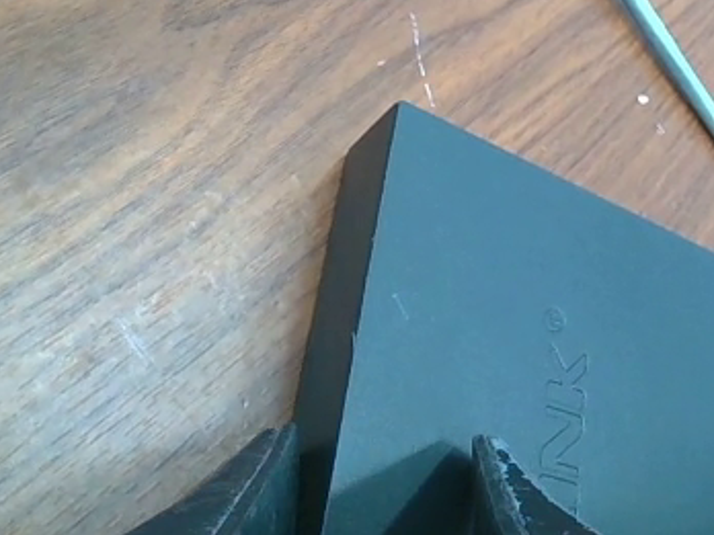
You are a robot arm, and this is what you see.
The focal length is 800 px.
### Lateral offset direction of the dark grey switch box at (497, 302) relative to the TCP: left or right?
Right.

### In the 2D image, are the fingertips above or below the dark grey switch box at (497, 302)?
Below.

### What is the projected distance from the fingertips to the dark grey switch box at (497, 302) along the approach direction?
~3.0 centimetres.

